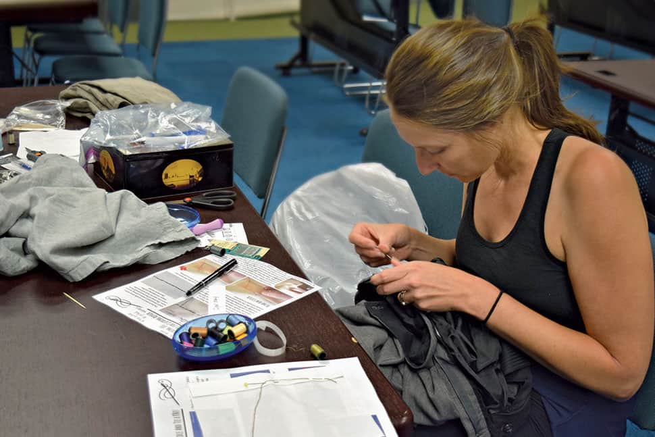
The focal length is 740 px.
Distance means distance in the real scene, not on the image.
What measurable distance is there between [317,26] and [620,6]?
2.13m

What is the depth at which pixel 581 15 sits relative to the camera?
5.49m

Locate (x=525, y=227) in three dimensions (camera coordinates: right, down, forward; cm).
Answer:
(35, 2, 129)

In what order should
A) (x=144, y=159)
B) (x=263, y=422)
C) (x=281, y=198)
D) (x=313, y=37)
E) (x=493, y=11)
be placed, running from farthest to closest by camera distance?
(x=313, y=37) > (x=493, y=11) > (x=281, y=198) > (x=144, y=159) > (x=263, y=422)

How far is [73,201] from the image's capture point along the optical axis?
1.44 meters

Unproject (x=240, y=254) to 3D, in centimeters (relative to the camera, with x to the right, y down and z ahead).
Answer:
(-17, 7, 144)

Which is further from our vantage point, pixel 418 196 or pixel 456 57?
pixel 418 196

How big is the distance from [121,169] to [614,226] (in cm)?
103

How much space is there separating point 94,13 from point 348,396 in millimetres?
2882

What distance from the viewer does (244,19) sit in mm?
7613

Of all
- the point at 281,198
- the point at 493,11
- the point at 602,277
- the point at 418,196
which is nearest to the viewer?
the point at 602,277

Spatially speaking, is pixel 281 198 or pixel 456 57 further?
pixel 281 198

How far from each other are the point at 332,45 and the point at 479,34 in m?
4.05

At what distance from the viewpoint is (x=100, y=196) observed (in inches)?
57.3

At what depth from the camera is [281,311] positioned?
49.1 inches

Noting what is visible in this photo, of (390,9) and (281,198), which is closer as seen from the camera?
(281,198)

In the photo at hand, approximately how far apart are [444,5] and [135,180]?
3.79 m

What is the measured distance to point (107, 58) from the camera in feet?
12.6

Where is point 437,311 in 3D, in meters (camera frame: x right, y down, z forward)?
(0.20, 0.17, 1.33)

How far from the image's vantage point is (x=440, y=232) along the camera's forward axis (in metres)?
1.92

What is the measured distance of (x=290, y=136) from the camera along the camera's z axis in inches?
177

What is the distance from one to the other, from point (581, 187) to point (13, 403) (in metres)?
0.90

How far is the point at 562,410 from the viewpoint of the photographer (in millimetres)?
1291
